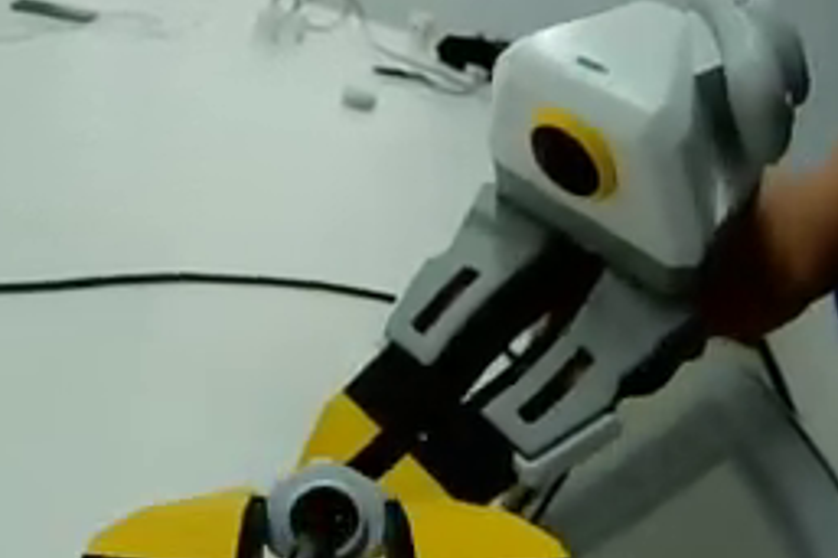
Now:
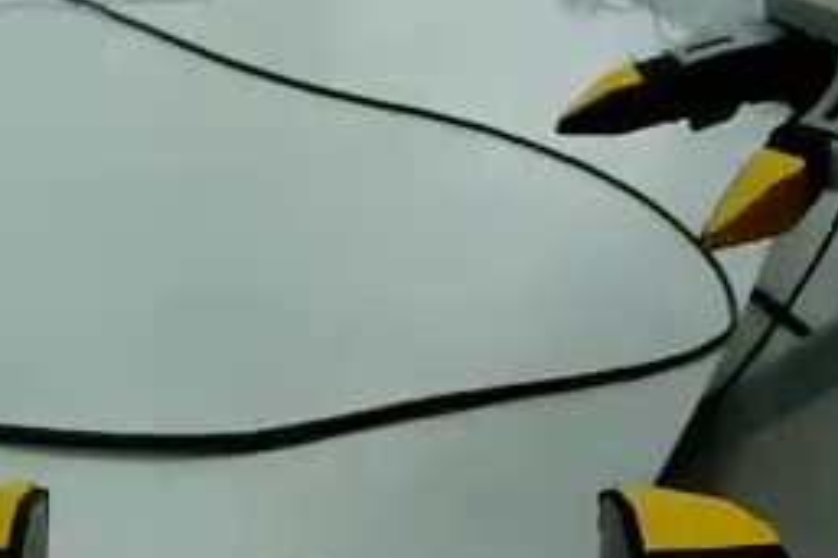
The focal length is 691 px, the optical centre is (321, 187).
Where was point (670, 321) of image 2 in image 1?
hidden
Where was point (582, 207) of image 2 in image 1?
[309, 334]
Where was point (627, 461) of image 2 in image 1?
out of view
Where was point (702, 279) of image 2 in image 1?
hidden
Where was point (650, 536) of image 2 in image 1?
on the gripper
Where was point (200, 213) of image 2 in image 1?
out of view
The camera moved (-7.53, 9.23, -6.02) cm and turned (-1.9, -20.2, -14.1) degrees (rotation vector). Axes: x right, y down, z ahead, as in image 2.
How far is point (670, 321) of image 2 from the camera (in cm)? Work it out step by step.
In image 1: hidden, so can't triangulate
Estimated depth ≈ 43.9 cm
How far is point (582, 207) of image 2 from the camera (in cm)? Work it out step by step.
In image 1: (309, 334)
Lens distortion: too large to triangulate
Estimated depth ≈ 54.5 cm
